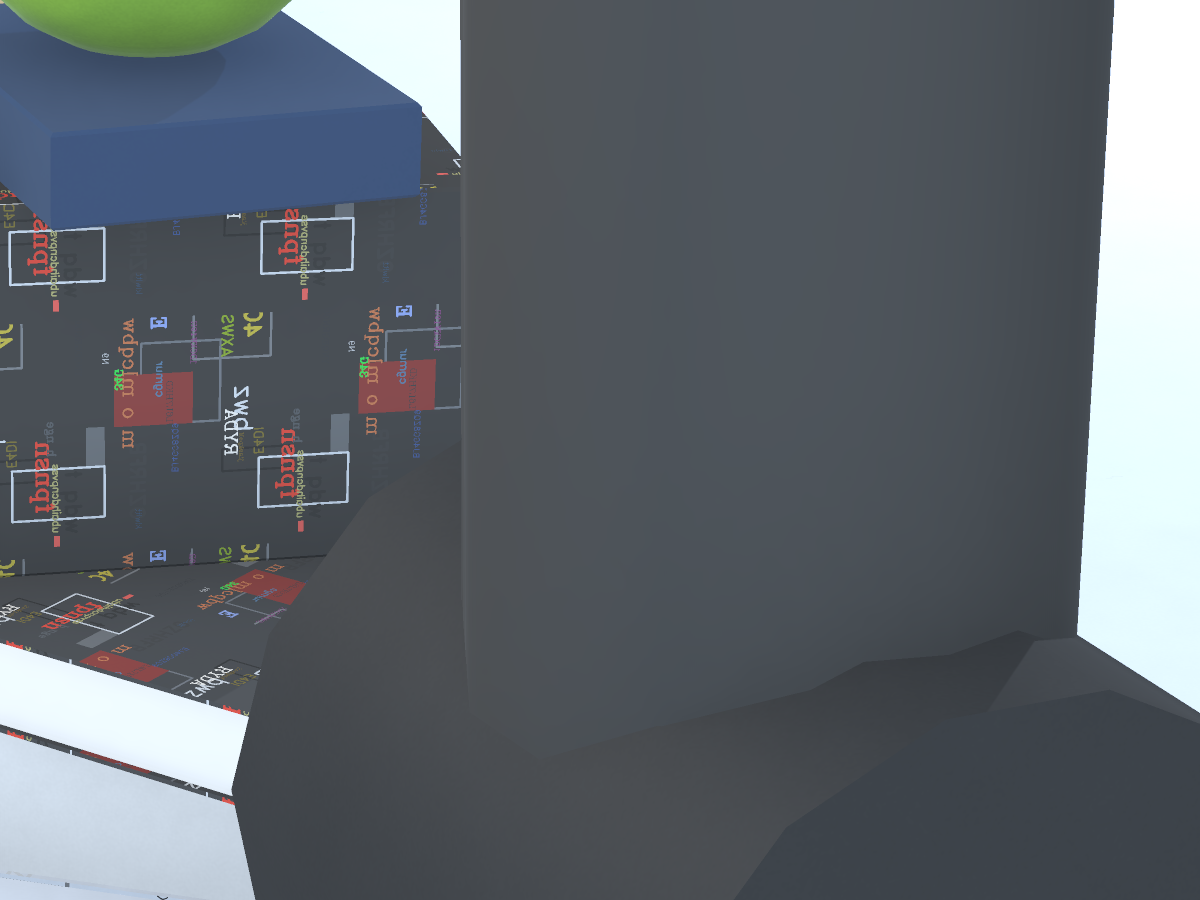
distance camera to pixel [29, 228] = 32 inches
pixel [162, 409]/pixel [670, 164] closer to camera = pixel [670, 164]
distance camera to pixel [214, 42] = 33 inches
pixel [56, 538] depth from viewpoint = 33 inches
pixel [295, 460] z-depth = 34 inches
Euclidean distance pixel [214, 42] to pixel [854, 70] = 16 inches
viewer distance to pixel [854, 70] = 18 inches
